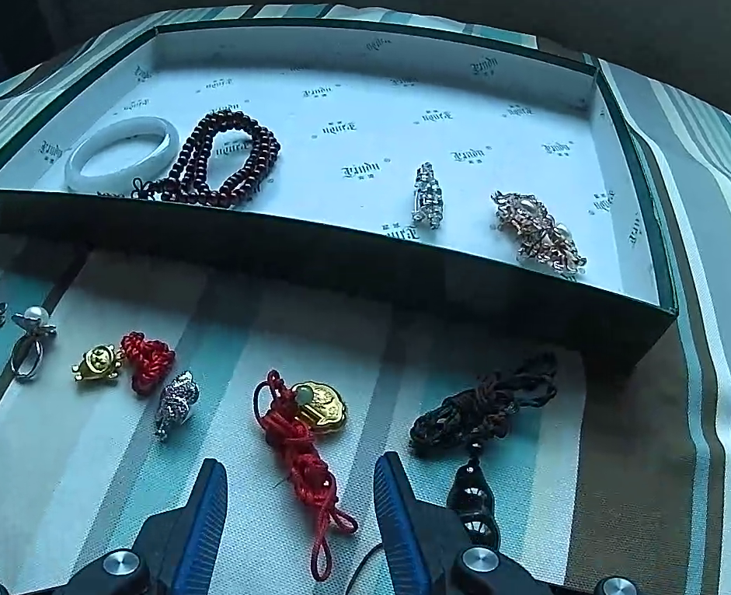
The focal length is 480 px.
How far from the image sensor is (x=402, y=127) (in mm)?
261

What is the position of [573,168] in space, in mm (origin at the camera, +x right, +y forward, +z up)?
(119, 246, 75)

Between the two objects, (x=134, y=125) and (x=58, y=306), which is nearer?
(x=58, y=306)

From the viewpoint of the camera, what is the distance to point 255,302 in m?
0.181

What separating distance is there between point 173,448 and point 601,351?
0.521 feet

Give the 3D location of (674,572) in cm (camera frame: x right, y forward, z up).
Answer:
(11.0, 11.6, -8.7)

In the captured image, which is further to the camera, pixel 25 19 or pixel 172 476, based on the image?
pixel 25 19

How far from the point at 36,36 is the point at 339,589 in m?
0.999

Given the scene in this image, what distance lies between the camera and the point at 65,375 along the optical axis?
0.157 meters

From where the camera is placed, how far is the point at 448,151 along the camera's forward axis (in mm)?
247

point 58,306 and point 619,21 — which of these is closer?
point 58,306

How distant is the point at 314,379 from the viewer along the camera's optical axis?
16.1 centimetres

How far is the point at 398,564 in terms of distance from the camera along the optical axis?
0.283 ft

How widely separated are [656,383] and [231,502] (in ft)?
0.538

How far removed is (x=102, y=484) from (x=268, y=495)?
0.058m

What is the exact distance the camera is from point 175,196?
8.05 inches

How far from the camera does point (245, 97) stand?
285 millimetres
